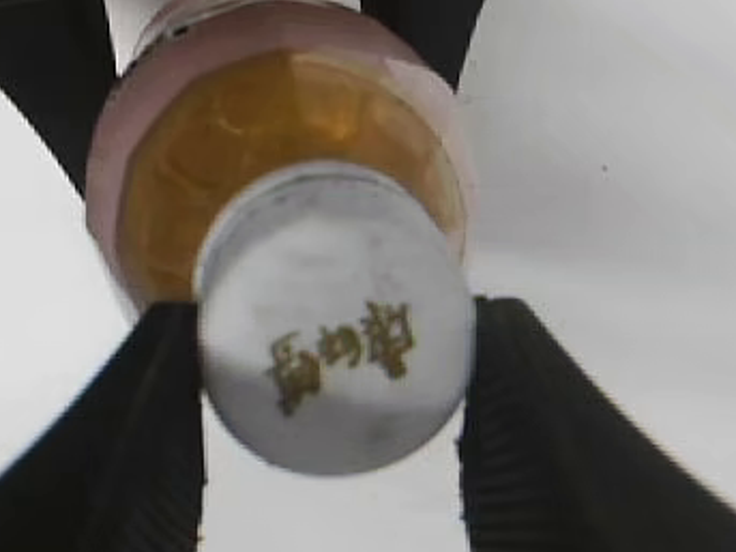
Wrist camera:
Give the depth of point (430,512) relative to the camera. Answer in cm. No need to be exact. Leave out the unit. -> 36
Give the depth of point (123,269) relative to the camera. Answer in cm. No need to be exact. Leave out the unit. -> 15
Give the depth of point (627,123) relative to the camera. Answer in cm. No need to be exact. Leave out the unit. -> 34
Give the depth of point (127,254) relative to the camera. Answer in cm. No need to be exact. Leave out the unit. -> 15
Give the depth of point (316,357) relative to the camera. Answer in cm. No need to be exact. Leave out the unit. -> 11
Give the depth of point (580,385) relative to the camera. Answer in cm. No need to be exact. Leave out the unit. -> 10
